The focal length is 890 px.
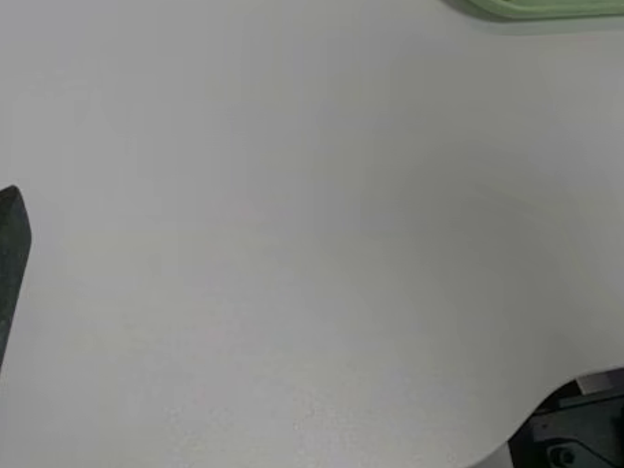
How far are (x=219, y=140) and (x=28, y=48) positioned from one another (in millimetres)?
74

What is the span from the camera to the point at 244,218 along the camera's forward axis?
314mm

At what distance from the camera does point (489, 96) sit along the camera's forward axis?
354 mm

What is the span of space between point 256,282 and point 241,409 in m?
0.044

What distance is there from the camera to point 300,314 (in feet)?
1.015

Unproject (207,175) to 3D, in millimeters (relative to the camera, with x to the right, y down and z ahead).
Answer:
(-37, -21, 314)

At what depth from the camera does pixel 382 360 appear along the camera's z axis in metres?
0.313

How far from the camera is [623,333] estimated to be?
0.341 meters

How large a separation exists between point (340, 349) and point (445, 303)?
0.045m

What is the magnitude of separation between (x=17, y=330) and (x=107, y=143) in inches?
2.82

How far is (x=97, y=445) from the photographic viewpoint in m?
0.280

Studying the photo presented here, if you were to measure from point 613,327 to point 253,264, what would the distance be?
14.2 centimetres

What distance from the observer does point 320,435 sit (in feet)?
0.984

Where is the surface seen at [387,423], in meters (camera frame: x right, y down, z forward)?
(0.026, 0.066, 0.307)

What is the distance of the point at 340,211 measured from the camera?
324mm

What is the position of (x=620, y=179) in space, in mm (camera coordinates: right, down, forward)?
(125, -22, 360)

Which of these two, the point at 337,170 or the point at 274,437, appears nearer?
the point at 274,437

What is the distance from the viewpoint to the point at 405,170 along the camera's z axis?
336 mm

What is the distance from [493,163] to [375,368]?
0.314ft

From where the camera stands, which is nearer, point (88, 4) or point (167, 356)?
point (167, 356)
